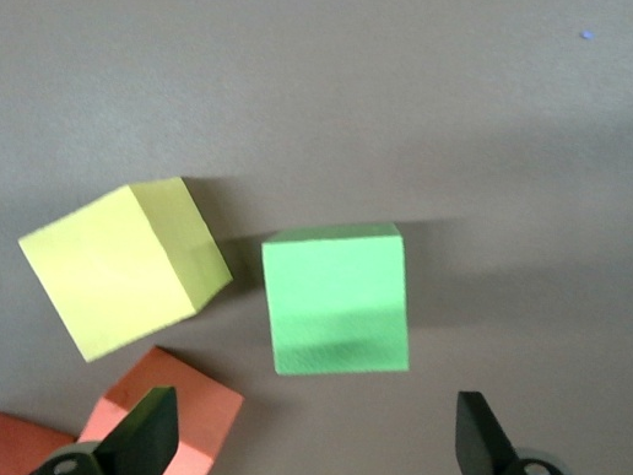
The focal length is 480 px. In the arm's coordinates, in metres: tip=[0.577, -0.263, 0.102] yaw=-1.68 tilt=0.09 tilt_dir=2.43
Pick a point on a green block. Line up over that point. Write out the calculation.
Green block: at (334, 300)
Spot straight below the gripper: (329, 357)
Gap right in the picture: about 0.003 m
Gap up in the picture: about 0.026 m
Picture right, in the arm's axes = (cos(yaw), sin(yaw)) = (cos(-1.68), sin(-1.68)) = (-0.109, -0.994)
Picture up, in the arm's axes = (-sin(yaw), cos(yaw)) = (0.994, -0.109)
Move = gap right * picture right + gap up * picture up = 0.003 * (-0.109, -0.994) + 0.026 * (0.994, -0.109) = (0.026, -0.006) m
Goal = tip + move = (0.577, -0.263) + (0.026, -0.006) = (0.603, -0.269) m
Length of the move = sqrt(0.026^2 + (-0.006)^2) = 0.027 m
Already lined up (within 0.02 m)? 0.027 >= 0.02, so no
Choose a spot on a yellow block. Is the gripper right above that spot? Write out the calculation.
Yellow block: at (124, 265)
Spot straight below the gripper: (329, 357)
Gap right in the picture: about -0.090 m
Gap up in the picture: about 0.042 m
Picture right, in the arm's axes = (cos(yaw), sin(yaw)) = (cos(-1.68), sin(-1.68)) = (-0.109, -0.994)
Picture up, in the arm's axes = (-sin(yaw), cos(yaw)) = (0.994, -0.109)
Move = gap right * picture right + gap up * picture up = -0.090 * (-0.109, -0.994) + 0.042 * (0.994, -0.109) = (0.052, 0.085) m
Goal = tip + move = (0.577, -0.263) + (0.052, 0.085) = (0.629, -0.178) m
Length of the move = sqrt(0.052^2 + 0.085^2) = 0.100 m
Lined up (within 0.02 m)? 0.100 >= 0.02, so no
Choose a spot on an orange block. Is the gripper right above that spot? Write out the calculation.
Orange block: at (207, 410)
Spot straight below the gripper: (329, 357)
Gap right in the picture: about -0.070 m
Gap up in the picture: about -0.047 m
Picture right, in the arm's axes = (cos(yaw), sin(yaw)) = (cos(-1.68), sin(-1.68)) = (-0.109, -0.994)
Picture up, in the arm's axes = (-sin(yaw), cos(yaw)) = (0.994, -0.109)
Move = gap right * picture right + gap up * picture up = -0.070 * (-0.109, -0.994) + (-0.047) * (0.994, -0.109) = (-0.039, 0.075) m
Goal = tip + move = (0.577, -0.263) + (-0.039, 0.075) = (0.538, -0.188) m
Length of the move = sqrt((-0.039)^2 + 0.075^2) = 0.085 m
Lined up (within 0.02 m)? 0.085 >= 0.02, so no
